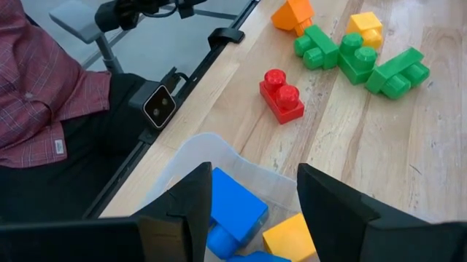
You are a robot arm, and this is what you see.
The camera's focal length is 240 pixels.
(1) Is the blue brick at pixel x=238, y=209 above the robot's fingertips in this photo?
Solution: no
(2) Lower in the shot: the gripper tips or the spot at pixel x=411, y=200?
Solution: the spot at pixel x=411, y=200
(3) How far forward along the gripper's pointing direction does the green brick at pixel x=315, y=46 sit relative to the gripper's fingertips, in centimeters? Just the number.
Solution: 24.8
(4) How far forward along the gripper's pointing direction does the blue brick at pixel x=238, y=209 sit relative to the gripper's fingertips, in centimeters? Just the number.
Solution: 7.1
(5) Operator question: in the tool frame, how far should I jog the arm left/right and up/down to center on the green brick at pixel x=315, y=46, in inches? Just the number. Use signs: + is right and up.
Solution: [4.0, 2.1]
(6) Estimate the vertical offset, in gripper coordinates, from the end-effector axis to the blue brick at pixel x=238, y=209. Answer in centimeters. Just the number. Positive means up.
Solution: -7.9
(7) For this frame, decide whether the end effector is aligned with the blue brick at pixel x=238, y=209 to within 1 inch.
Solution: no
